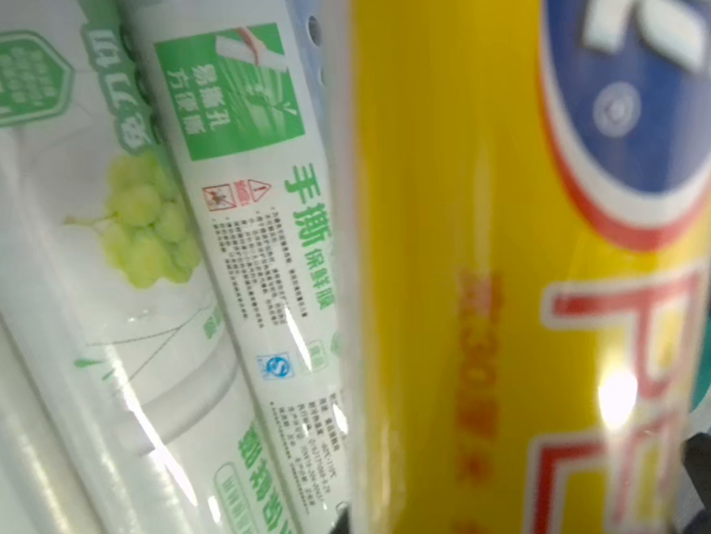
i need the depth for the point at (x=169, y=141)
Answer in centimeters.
16.9 centimeters.
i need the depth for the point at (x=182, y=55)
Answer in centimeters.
15.8 centimeters.
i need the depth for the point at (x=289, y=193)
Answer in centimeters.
17.2 centimeters.
